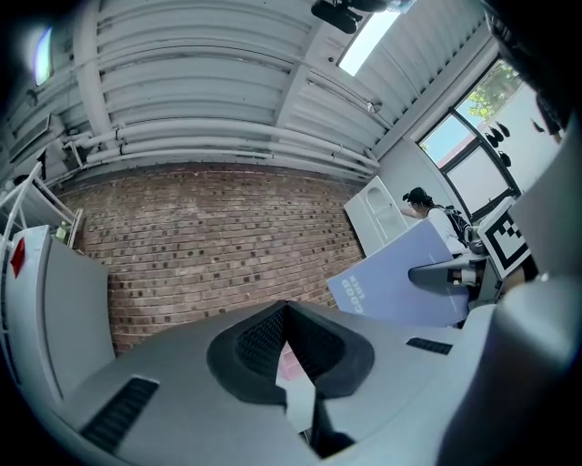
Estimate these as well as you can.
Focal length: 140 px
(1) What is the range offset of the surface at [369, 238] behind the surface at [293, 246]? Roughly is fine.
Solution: 7 in
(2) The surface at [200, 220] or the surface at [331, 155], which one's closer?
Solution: the surface at [200, 220]
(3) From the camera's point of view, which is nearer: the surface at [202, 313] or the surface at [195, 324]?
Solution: the surface at [195, 324]
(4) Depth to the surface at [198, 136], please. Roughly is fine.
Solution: 36 in
